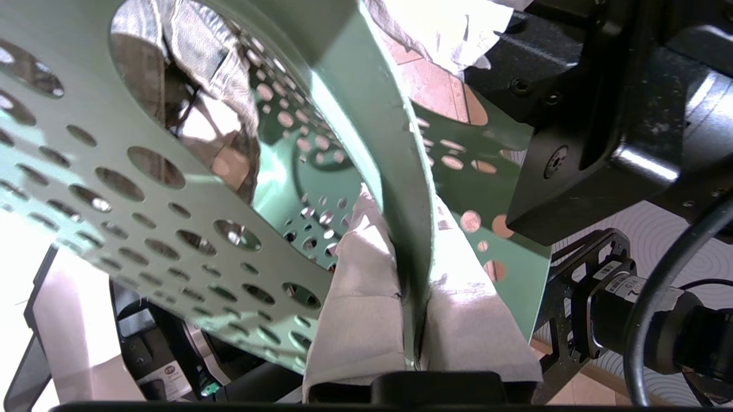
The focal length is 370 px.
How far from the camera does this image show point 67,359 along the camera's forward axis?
471 millimetres

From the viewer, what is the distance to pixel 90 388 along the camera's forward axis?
47.3cm
